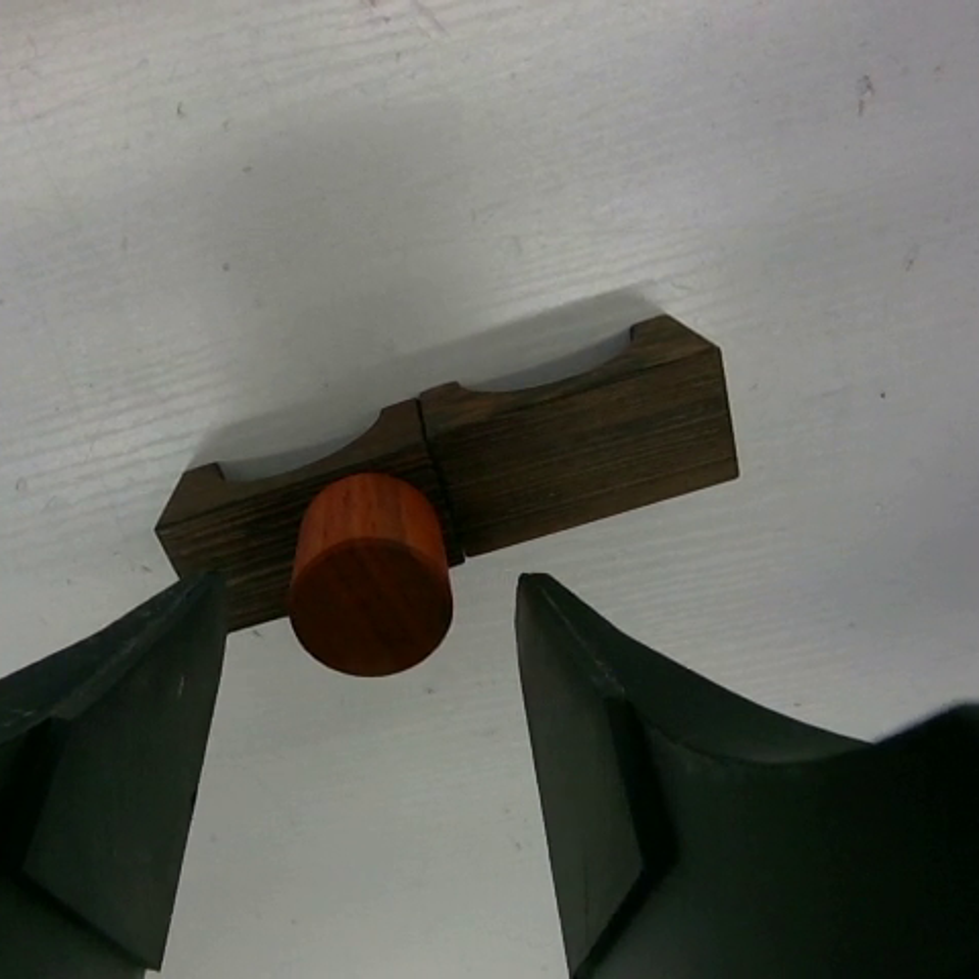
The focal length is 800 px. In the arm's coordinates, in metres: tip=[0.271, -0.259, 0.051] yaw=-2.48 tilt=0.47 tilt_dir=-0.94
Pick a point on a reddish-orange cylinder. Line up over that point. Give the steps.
Reddish-orange cylinder: at (370, 574)
Going straight down, the gripper lands at: (362, 627)
Offset right in the picture ≈ 0.001 m
Offset up in the picture ≈ 0.013 m
Picture right, in the arm's axes = (cos(yaw), sin(yaw)) = (cos(-2.48), sin(-2.48)) = (-0.789, -0.614)
Picture up, in the arm's axes = (-sin(yaw), cos(yaw)) = (0.614, -0.789)
Move = offset right × picture right + offset up × picture up = 0.001 × (-0.789, -0.614) + 0.013 × (0.614, -0.789) = (0.007, -0.011) m
Target = tip + move = (0.271, -0.259) + (0.007, -0.011) = (0.278, -0.270) m
Distance to move = √(0.007² + (-0.011)²) = 0.013 m
Lined up before the move (within 0.02 m)? 0.013 < 0.02, so yes
